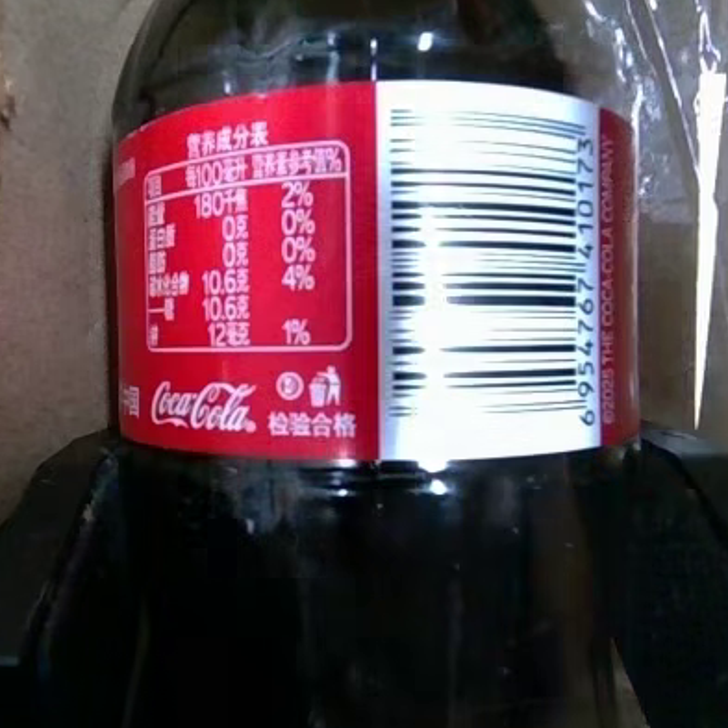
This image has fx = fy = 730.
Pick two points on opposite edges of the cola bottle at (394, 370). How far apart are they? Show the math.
Real size ~ 5.3 cm
Edges: (119, 370), (634, 370)
Apparent size = 634 - 119 = 515 px
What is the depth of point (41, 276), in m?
0.085
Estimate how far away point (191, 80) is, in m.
0.071
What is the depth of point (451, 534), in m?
0.064
